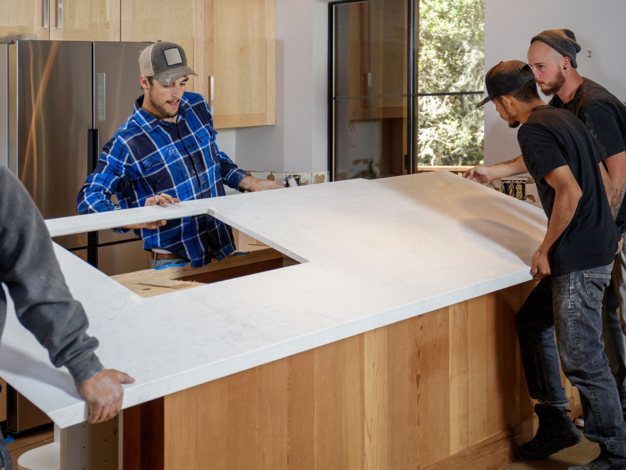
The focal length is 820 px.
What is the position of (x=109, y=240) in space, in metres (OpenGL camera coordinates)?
(-1.03, -0.03, -4.15)

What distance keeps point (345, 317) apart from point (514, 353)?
1.05 meters

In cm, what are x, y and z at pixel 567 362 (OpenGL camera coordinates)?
(81, -41, -261)

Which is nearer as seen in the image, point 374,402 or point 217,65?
point 374,402

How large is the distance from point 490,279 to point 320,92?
2.72 meters

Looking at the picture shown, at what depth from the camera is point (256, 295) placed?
2072 mm

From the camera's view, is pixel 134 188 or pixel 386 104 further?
pixel 386 104

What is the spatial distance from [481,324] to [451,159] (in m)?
1.99

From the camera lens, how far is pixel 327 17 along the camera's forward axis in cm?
496

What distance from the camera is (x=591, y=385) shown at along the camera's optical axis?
8.62ft

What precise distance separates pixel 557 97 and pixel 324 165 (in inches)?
84.7

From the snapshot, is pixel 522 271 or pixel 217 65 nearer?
pixel 522 271

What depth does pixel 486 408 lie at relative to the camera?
2.74m

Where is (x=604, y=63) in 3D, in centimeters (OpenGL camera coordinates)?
(133, 78, -373)

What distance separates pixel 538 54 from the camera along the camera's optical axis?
2896mm

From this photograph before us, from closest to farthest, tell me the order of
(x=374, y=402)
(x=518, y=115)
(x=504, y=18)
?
1. (x=374, y=402)
2. (x=518, y=115)
3. (x=504, y=18)

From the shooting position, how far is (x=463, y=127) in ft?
14.6

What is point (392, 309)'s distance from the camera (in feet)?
6.96

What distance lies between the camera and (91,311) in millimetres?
1826

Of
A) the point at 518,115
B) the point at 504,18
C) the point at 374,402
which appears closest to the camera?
the point at 374,402

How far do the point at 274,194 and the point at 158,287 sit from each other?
0.59 metres

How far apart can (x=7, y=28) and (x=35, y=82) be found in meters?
0.37

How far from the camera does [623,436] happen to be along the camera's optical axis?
8.72ft
